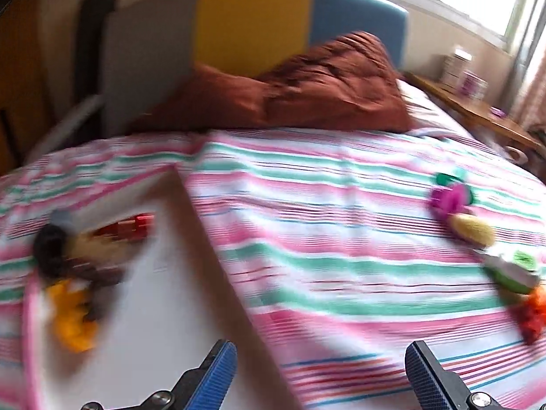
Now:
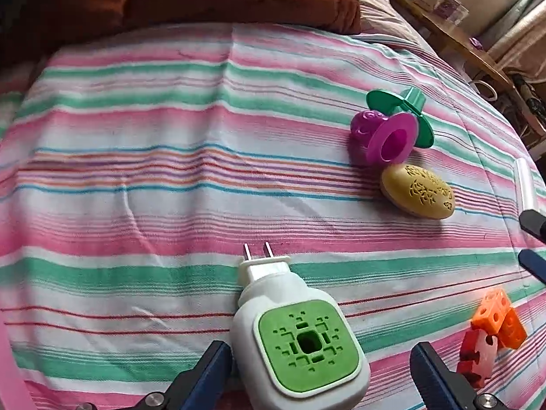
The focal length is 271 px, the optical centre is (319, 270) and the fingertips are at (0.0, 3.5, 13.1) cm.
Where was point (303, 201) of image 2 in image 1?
[414, 236]
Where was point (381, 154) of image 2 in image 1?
[448, 211]
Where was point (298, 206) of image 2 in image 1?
[412, 239]
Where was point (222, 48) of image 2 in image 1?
[340, 150]
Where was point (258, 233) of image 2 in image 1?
[396, 250]
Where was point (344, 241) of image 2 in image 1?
[439, 256]
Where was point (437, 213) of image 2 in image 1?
[488, 242]
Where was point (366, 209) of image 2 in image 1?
[446, 242]
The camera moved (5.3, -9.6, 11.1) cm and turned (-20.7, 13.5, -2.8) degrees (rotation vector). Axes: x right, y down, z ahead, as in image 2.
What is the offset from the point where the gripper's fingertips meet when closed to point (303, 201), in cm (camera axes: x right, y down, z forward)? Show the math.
Same point in image 1: (414, 236)
Lens distortion: small
Corrected for the turn = (414, 236) rotated by (20.7, -13.5, 2.8) degrees = (357, 135)
Parallax in y = 135 − 201 = -66 px
Pixels from centre = 135 − 270 = -135 px
Depth = (focal length × move down − pixels from centre × move ahead) ÷ parallax = (271 × (-9.6) − (-135) × 11.1) ÷ (-66) = (-2601.6 − (-1498.5)) ÷ (-66) = -1103.1 ÷ (-66) = 16.7 cm
Right of the camera = (x − centre x) × depth ÷ focal length = (303 − 319) × 16.7 ÷ 271 = -1.0 cm
Down from the camera = (y − centre y) × depth ÷ focal length = (201 − 270) × 16.7 ÷ 271 = -4.3 cm
Offset = (right, down, depth) − fingertips = (-1.0, -4.3, 16.7) − (0.0, 3.5, 13.1) = (-1.0, -7.8, 3.6) cm
Is that point where the fingertips would close? no
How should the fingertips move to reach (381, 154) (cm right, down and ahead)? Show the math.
Same point in image 1: (448, 211)
Lens distortion: significant, but it mostly cancels in the depth
Corrected for the turn = (448, 211) rotated by (20.7, -13.5, 2.8) degrees = (394, 111)
Parallax in y = 111 − 154 = -43 px
Pixels from centre = 111 − 270 = -159 px
Depth = (focal length × move down − pixels from centre × move ahead) ÷ parallax = (271 × (-9.6) − (-159) × 11.1) ÷ (-43) = (-2601.6 − (-1764.9)) ÷ (-43) = -836.7 ÷ (-43) = 19.5 cm
Right of the camera ≈ 4.9 cm
Down from the camera ≈ -9.0 cm
Offset = (right, down, depth) − fingertips = (4.9, -9.0, 19.5) − (0.0, 3.5, 13.1) = (4.9, -12.5, 6.4) cm
Is that point where the fingertips would close? no
